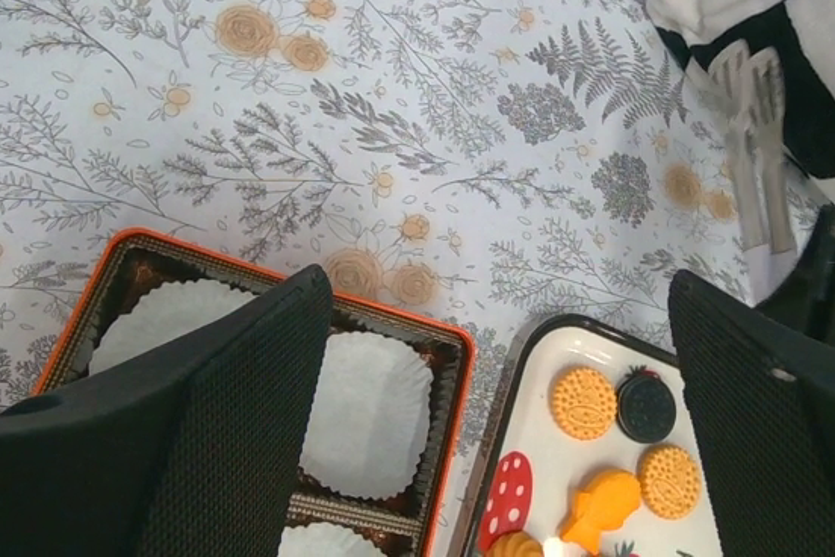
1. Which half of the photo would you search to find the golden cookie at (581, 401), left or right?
right
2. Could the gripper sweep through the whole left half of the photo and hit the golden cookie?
no
